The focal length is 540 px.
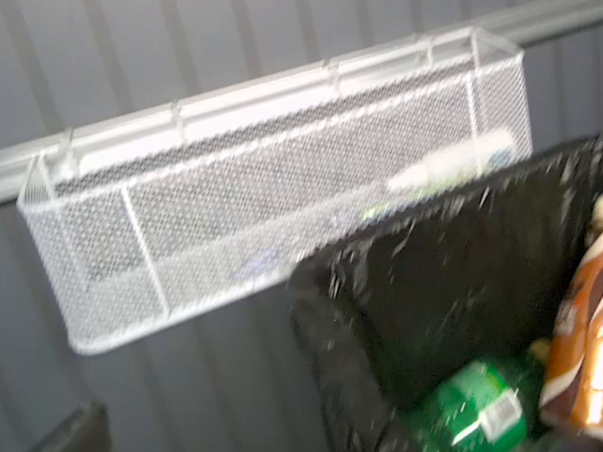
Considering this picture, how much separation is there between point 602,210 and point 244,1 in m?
0.345

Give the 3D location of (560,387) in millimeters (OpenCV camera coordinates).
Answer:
(182, 103, 375)

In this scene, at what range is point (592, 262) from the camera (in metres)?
0.394

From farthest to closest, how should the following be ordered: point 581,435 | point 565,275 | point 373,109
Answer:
point 565,275
point 373,109
point 581,435

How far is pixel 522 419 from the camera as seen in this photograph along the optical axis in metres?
0.399

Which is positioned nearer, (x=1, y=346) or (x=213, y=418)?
(x=1, y=346)

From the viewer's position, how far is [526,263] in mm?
435

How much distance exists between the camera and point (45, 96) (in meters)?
0.461

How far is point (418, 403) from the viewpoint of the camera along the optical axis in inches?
17.03

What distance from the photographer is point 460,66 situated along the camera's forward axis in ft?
1.649

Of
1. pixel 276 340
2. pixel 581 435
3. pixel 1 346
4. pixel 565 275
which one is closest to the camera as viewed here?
pixel 581 435

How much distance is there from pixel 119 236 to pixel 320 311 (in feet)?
0.497

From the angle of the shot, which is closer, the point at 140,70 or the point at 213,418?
the point at 140,70

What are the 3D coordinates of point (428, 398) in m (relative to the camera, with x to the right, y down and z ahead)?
(0.100, 0.120, 0.428)

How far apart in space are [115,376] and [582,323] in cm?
42.6

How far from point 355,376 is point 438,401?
0.165 m

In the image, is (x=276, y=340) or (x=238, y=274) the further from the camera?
(x=276, y=340)

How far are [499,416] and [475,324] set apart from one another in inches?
2.71

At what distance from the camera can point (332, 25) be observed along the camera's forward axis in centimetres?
49.2

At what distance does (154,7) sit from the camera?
1.480 ft

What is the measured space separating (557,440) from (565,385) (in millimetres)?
34

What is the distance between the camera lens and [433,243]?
0.404 m

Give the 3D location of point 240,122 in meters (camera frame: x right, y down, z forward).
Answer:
(-0.052, -0.088, 0.480)
